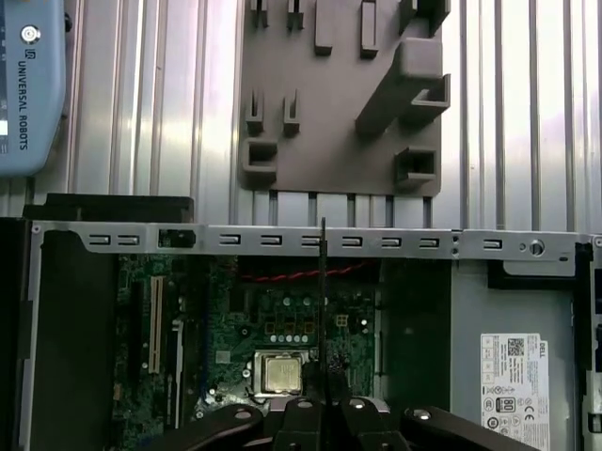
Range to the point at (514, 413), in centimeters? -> 22.0
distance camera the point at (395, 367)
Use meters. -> 0.321
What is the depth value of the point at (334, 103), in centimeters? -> 37.8
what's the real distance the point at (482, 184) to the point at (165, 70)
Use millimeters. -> 348
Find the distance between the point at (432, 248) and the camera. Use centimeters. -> 20.8
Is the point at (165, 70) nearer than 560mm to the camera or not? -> yes
